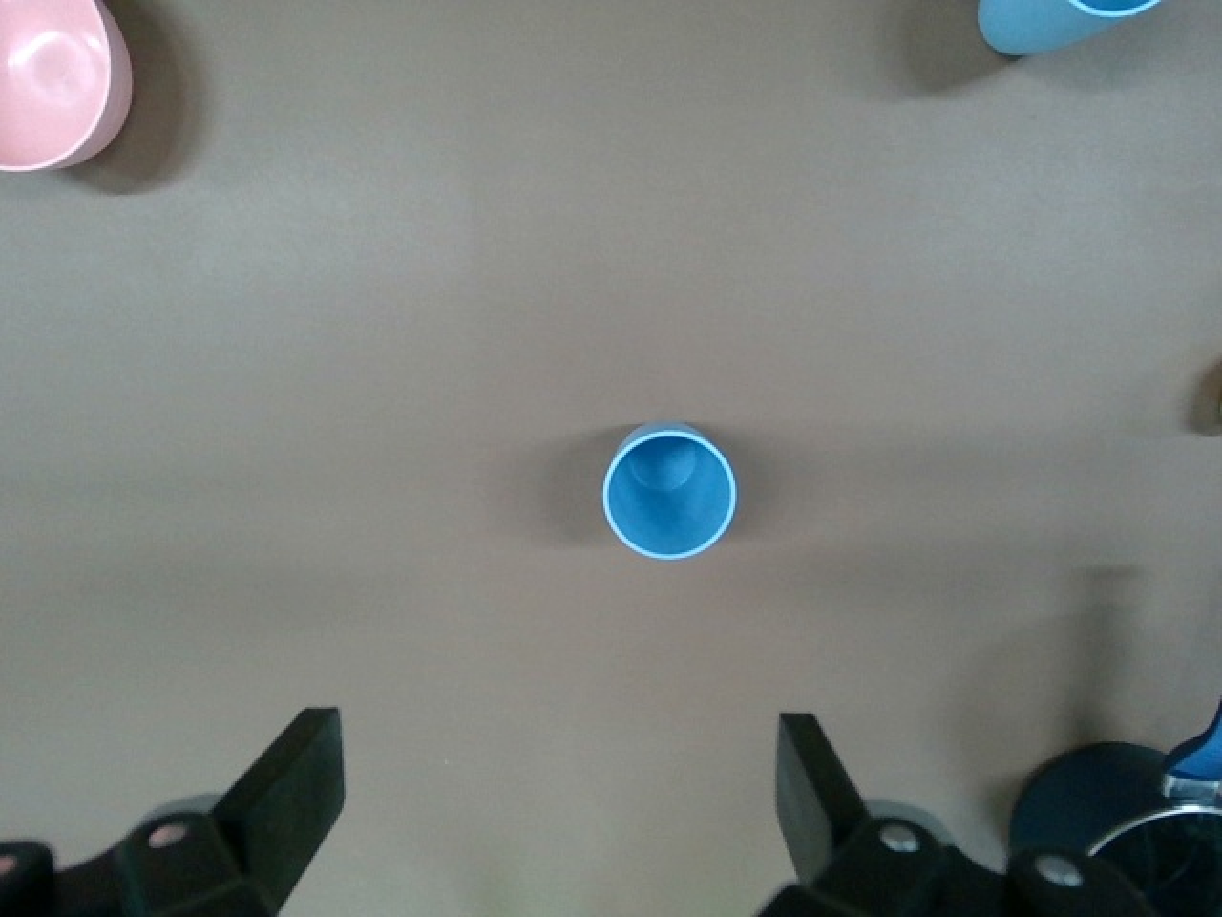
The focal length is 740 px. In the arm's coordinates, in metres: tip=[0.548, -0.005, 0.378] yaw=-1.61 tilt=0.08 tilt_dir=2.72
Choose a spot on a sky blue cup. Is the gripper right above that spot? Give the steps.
Sky blue cup: pixel (669, 486)
Going straight down, the gripper lands at: (606, 472)
Gap right in the image ≈ 0.042 m
Gap up in the image ≈ -0.030 m
Image right, in the arm's axes = (cos(yaw), sin(yaw)) = (cos(-1.61), sin(-1.61)) = (-0.039, -0.999)
Image up, in the arm's axes = (-sin(yaw), cos(yaw)) = (0.999, -0.039)
Move = gap right * image right + gap up * image up = 0.042 * (-0.039, -0.999) + (-0.030) * (0.999, -0.039) = (-0.032, -0.041) m
Goal = tip + move = (0.548, -0.005) + (-0.032, -0.041) = (0.516, -0.046) m
Length of the move = sqrt((-0.032)^2 + (-0.041)^2) = 0.052 m
Lined up (within 0.02 m)? 0.052 >= 0.02, so no
